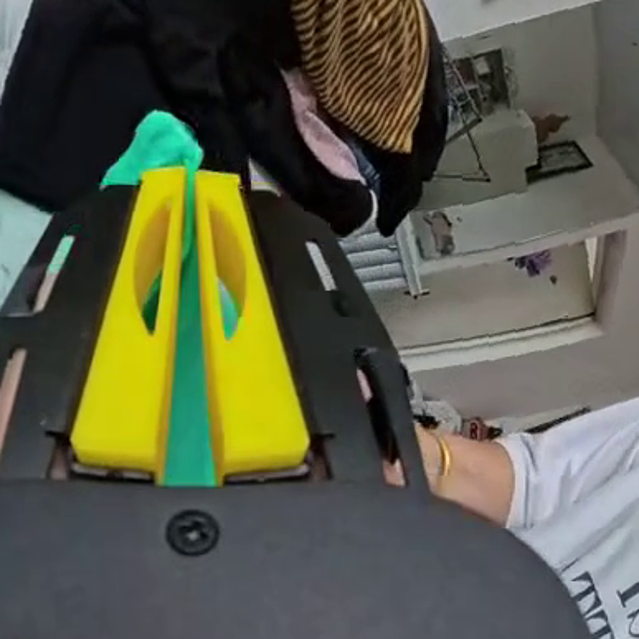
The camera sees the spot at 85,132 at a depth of 255 millimeters.
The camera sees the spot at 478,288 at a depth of 3181 millimeters.
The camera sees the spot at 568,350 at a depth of 2884 millimeters.
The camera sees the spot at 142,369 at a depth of 74 millimeters.
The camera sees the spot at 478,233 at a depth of 3012 millimeters.
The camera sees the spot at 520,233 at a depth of 2872 millimeters.
